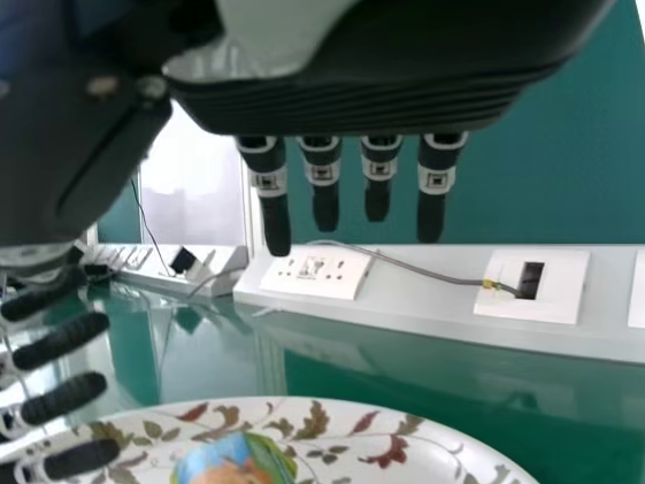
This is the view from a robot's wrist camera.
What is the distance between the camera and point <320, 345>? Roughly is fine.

0.49 m

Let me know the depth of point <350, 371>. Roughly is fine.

0.40 m

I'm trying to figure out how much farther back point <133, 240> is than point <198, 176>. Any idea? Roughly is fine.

0.38 m

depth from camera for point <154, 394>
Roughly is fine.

0.36 m

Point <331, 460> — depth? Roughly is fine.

0.23 m

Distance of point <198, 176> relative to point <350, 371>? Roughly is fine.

0.83 m

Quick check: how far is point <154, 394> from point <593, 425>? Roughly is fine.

0.35 m

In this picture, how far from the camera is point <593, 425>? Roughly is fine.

0.24 m

